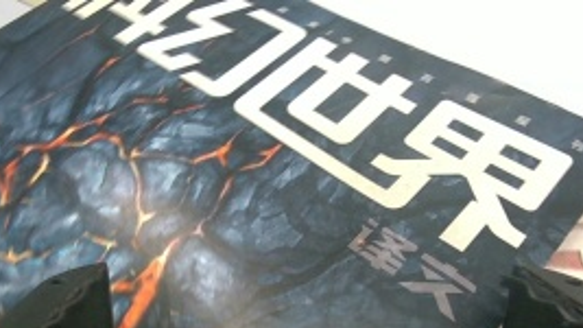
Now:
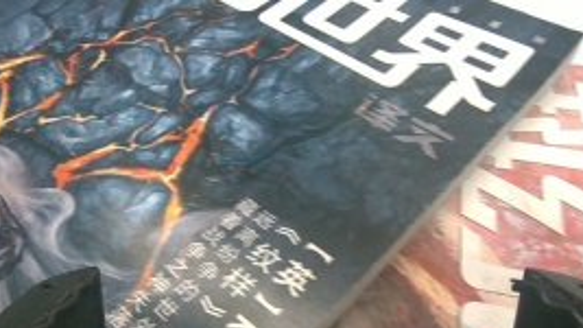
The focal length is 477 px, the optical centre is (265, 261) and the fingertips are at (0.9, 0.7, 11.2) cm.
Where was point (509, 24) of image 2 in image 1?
[541, 121]
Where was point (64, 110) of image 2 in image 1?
out of view
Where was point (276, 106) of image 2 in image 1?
[251, 238]
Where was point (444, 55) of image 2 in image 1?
[460, 163]
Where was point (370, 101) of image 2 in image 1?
[368, 230]
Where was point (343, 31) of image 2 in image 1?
[336, 127]
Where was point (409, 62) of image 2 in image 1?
[417, 172]
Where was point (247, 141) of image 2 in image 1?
[214, 291]
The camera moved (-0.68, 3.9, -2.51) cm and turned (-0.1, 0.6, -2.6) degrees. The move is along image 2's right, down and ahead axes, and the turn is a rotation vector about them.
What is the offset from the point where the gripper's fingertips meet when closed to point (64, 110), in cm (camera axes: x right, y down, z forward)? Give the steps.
Match in image 1: out of view, so can't triangulate
Depth by eye: about 14.3 cm
Right of the camera = (x - centre x) * depth / focal length = (64 - 265) * 14.3 / 477 = -6.0 cm
Down from the camera = (y - centre y) * depth / focal length = (110 - 261) * 14.3 / 477 = -4.5 cm
From the fingertips = (right, down, depth) - fingertips = (-6.0, -4.5, 14.3) - (0.9, 0.7, 11.2) = (-6.9, -5.2, 3.1) cm
If I closed now, would that point be between the fingertips? no
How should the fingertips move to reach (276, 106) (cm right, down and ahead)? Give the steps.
Match in image 1: (251, 238)
Lens distortion: small
With the camera's turn undone = (251, 238) rotated by (0.1, -0.6, 2.6) degrees = (247, 236)
Shift in y = 236 - 106 = 130 px
Pixels from centre = 236 - 261 = -25 px
Depth = (focal length * move down - pixels from centre * move ahead) / shift = (477 * 3.9 - (-25) * (-2.51)) / 130 = (1860.3 - 62.75) / 130 = 1797.55 / 130 = 13.8 cm
Right of the camera = (x - centre x) * depth / focal length = (276 - 265) * 13.8 / 477 = 0.3 cm
Down from the camera = (y - centre y) * depth / focal length = (106 - 261) * 13.8 / 477 = -4.5 cm
From the fingertips = (right, down, depth) - fingertips = (0.3, -4.5, 13.8) - (0.9, 0.7, 11.2) = (-0.6, -5.2, 2.6) cm
If I closed now, would that point be between the fingertips? no
